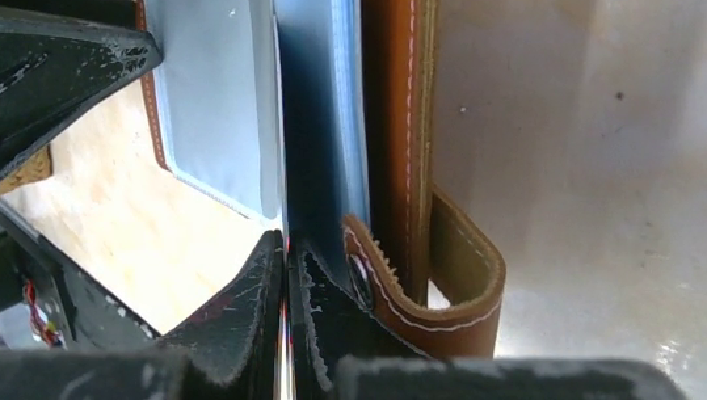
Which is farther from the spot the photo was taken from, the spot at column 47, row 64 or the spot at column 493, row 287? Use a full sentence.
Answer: Measured from the camera, the farther of the spot at column 47, row 64 and the spot at column 493, row 287 is the spot at column 47, row 64.
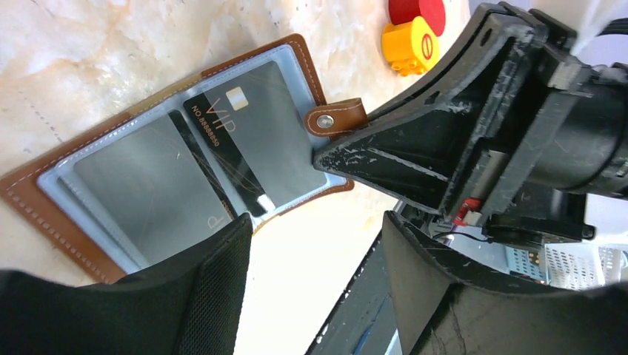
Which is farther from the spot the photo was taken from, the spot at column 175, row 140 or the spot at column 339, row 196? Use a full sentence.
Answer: Measured from the camera, the farther of the spot at column 175, row 140 and the spot at column 339, row 196 is the spot at column 339, row 196.
